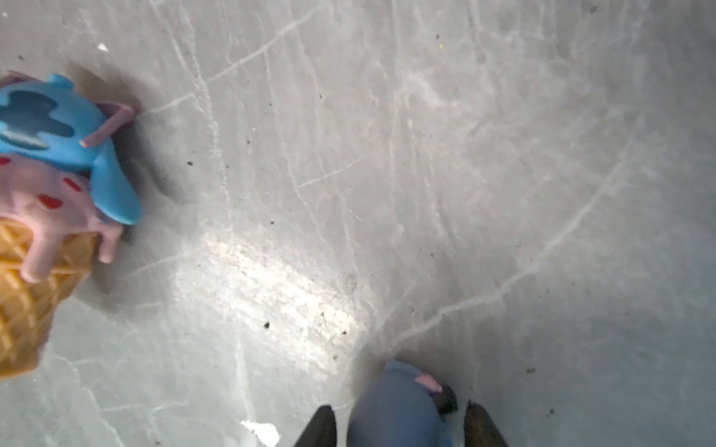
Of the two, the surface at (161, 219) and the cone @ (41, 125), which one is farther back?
The surface at (161, 219)
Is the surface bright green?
No, it's grey.
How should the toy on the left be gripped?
Gently, around its cone.
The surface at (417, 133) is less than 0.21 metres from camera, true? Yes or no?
Yes
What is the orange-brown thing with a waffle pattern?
A toy ice cream cone.
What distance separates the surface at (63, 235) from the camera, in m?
Roughly 0.099 metres
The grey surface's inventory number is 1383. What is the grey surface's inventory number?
The grey surface's inventory number is 1383.
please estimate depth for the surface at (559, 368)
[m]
Roughly 0.096 metres
